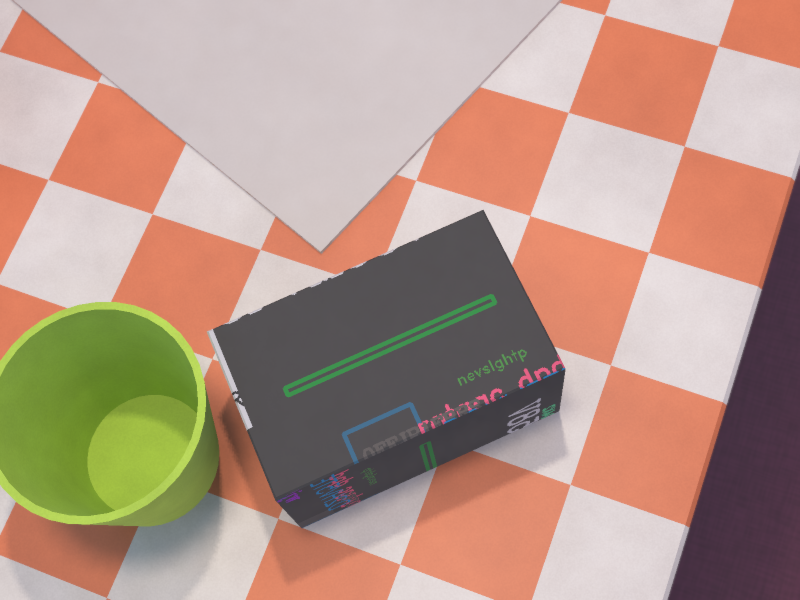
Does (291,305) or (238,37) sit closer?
(291,305)

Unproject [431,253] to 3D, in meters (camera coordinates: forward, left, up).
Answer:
(0.485, -0.012, 0.018)

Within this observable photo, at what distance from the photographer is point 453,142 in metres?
0.57

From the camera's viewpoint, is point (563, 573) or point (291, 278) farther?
point (291, 278)

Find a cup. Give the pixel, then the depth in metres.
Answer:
[105, 419], 0.535 metres

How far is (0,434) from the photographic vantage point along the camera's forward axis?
18.31 inches

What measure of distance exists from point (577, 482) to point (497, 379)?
0.249 feet

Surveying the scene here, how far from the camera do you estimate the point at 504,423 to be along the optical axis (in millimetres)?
501

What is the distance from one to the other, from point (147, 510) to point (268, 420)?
55mm

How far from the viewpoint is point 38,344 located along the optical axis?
475mm

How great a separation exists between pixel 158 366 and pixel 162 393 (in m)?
0.03

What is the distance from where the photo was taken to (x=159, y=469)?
20.69 inches

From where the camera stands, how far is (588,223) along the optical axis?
55.2 centimetres

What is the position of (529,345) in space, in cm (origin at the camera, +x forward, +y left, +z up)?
(46.9, -4.9, -1.7)

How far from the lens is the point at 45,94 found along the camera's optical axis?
1.963ft

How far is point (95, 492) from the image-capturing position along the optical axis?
52.4 centimetres

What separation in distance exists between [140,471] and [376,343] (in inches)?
4.99

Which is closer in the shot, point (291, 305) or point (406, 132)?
point (291, 305)
